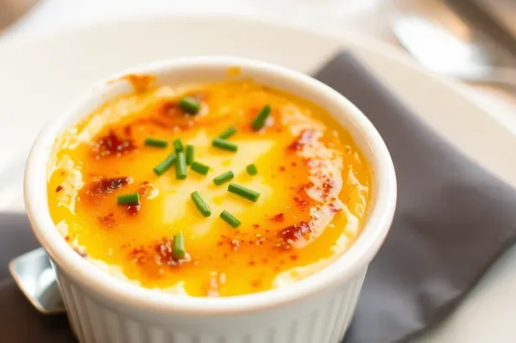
Question: How far into the scene is the knife blade at (468, 6), counting from the camera? I need it in metres. Use a full sentence.
Answer: The knife blade at (468, 6) has a depth from the camera of 0.395 meters.

Question: the depth at the spot at (85, 159)? I need it in metres. Use a full sentence.
Answer: From where the picture was taken, the spot at (85, 159) is about 0.300 meters away.

Question: closest to cam between the spot at (175, 131) and the spot at (127, 292)? Use a full sentence.
Answer: For the spot at (175, 131) versus the spot at (127, 292), closer to the camera is the spot at (127, 292).

Question: The silver spoon at (38, 281) from the white ceramic ramekin at (214, 327), distance? I need it in metres. Use a full sentence.
Answer: The silver spoon at (38, 281) and the white ceramic ramekin at (214, 327) sit about 0.058 meters from each other.

Question: Is distance camera to the white ceramic ramekin smaller than 0.5 meters? Yes or no?
Answer: yes

Question: How far into the scene is the silver spoon at (38, 281), counting from the camera? I need it in metres. Use a full sentence.
Answer: Along the camera's viewing axis, the silver spoon at (38, 281) is 0.297 meters out.

